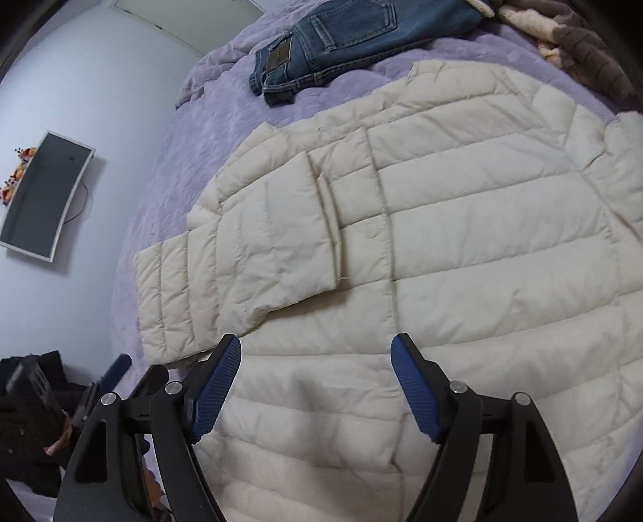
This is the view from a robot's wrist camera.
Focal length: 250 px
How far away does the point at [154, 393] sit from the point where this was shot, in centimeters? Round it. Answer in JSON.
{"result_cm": 15}

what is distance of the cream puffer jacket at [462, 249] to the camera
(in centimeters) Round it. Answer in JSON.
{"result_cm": 12}

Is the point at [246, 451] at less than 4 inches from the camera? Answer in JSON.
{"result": false}

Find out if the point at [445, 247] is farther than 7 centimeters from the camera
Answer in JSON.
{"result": true}

